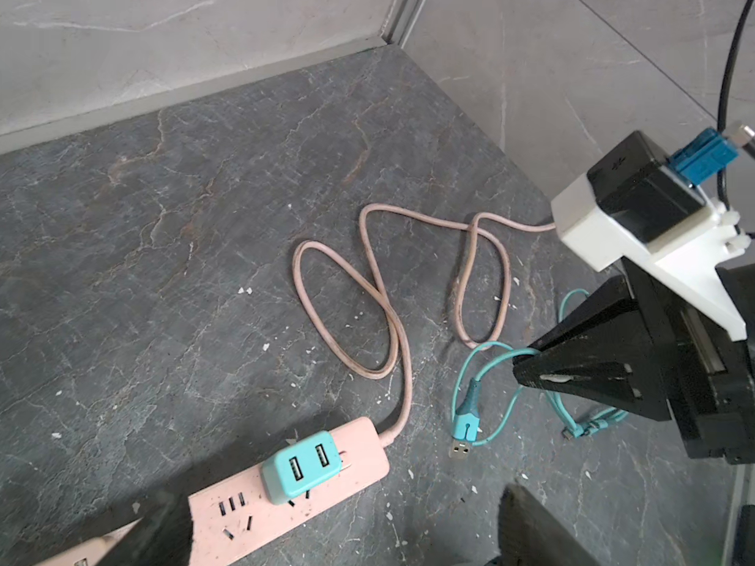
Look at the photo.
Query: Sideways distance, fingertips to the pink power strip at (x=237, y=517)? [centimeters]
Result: 6.8 centimeters left
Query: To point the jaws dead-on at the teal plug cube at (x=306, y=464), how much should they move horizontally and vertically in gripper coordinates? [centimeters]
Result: 2.2 centimeters left, 11.4 centimeters down
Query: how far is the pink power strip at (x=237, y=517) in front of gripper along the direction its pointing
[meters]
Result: 0.108 meters
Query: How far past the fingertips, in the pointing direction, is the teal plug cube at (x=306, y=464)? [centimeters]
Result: 11.2 centimeters
